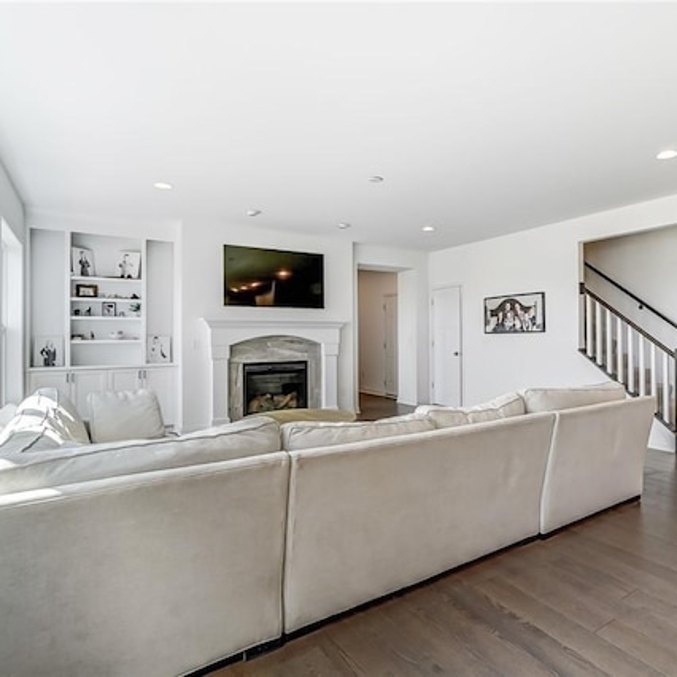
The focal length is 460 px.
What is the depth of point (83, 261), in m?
5.496
